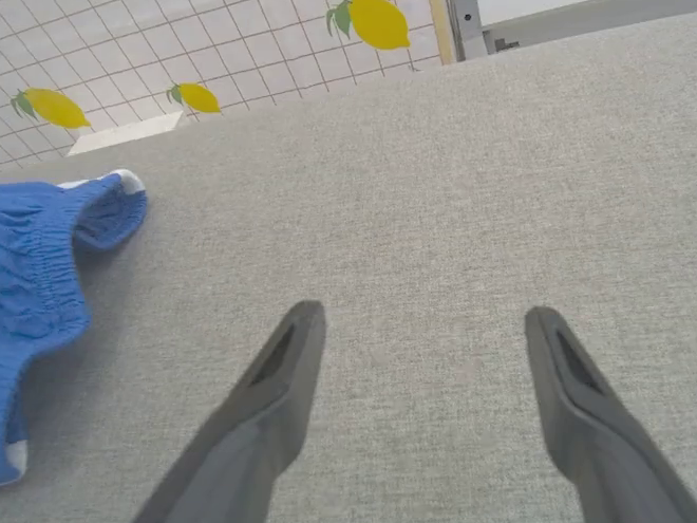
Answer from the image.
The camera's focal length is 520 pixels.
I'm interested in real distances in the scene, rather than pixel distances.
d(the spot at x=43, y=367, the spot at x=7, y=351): 4.6 cm
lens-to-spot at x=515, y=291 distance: 18.8 cm
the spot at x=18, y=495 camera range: 20.3 cm
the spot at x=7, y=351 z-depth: 20.2 cm
